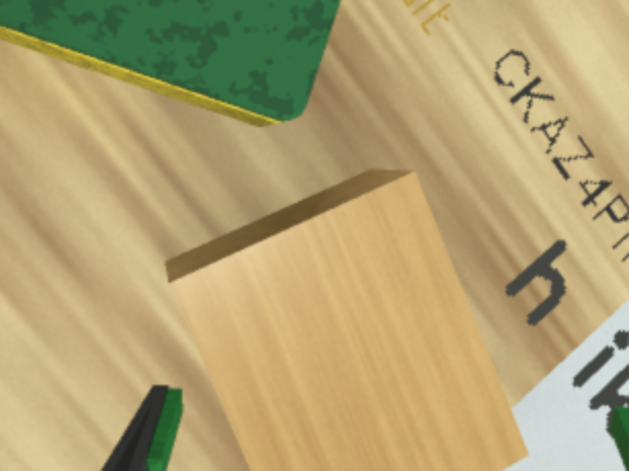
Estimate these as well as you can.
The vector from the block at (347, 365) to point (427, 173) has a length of 0.043 m.
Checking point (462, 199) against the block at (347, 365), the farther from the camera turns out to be point (462, 199).
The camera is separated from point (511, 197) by 0.149 m.
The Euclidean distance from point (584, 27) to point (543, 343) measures 0.063 m.
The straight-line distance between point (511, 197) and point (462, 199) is 0.010 m.
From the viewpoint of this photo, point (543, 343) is 0.154 m away.
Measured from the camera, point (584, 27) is 0.149 m away.
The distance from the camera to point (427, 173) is 0.145 m.
